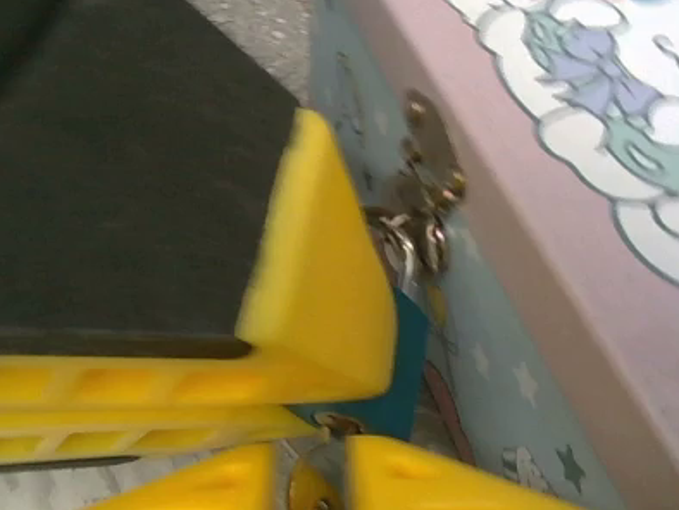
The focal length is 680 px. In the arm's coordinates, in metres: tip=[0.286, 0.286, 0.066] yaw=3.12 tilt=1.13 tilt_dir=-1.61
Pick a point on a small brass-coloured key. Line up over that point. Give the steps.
Small brass-coloured key: pixel (307, 505)
Spot straight below the gripper: (313, 472)
Offset right in the picture ≈ 0.000 m
Offset up in the picture ≈ 0.008 m, after correcting for the viewing angle (in raw pixels, the point is below the landing spot)
Picture right, in the arm's axes = (cos(yaw), sin(yaw)) = (cos(3.12), sin(3.12)) = (-1.000, 0.022)
Picture up, in the arm's axes = (-sin(yaw), cos(yaw)) = (-0.022, -1.000)
Move = offset right · picture right + offset up · picture up = 0.000 · (-1.000, 0.022) + 0.008 · (-0.022, -1.000) = (0.000, -0.008) m
New position = tip + move = (0.286, 0.286) + (0.000, -0.008) = (0.286, 0.278) m
Distance to move = √(0.000² + (-0.008)²) = 0.008 m
Already lined up (within 0.02 m)? 0.008 < 0.02, so yes
